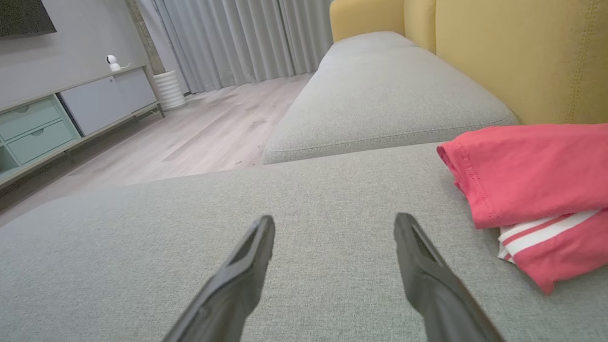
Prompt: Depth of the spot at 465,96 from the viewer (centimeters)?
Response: 63.0 centimeters

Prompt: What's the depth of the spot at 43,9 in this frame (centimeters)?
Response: 225.5 centimeters

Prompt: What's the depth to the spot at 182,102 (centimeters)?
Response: 342.8 centimeters

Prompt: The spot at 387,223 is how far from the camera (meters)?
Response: 0.265 meters

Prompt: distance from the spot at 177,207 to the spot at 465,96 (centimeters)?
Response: 60.0 centimeters

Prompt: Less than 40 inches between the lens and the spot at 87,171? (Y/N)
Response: N

